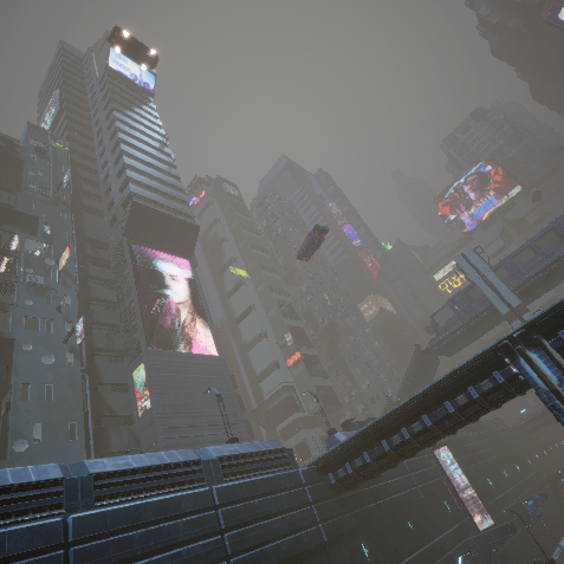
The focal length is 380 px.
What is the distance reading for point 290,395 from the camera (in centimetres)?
5905

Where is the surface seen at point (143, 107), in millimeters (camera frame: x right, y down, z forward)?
(-23409, -29627, 64041)

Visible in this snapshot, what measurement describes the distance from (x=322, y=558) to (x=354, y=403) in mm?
55859

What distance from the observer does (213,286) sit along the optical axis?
251 feet

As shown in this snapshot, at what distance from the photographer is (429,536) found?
2545cm

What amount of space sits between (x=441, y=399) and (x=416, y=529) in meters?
12.6

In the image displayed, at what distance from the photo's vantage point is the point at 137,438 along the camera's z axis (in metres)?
31.3

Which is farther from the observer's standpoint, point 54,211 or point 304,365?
point 304,365

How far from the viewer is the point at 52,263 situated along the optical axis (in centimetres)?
3532

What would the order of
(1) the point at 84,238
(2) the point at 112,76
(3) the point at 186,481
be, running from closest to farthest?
(3) the point at 186,481 < (1) the point at 84,238 < (2) the point at 112,76

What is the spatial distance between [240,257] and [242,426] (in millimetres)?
45732

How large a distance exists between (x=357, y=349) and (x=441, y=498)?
147 ft

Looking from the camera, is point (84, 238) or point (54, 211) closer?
point (54, 211)

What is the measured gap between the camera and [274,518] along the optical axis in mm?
18055

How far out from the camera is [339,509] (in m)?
21.3

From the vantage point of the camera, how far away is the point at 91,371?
3252 cm

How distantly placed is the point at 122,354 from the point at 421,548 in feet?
94.9

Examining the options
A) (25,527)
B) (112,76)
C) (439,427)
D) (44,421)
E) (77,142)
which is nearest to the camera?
(25,527)

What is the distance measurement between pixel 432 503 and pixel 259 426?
35.6 metres

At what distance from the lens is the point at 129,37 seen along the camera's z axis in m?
33.9

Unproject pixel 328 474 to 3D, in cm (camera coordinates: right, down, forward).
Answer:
(263, 1098, 2159)

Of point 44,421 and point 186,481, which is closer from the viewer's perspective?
point 186,481

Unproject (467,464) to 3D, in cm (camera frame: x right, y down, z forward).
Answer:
(1793, 1758, 3653)
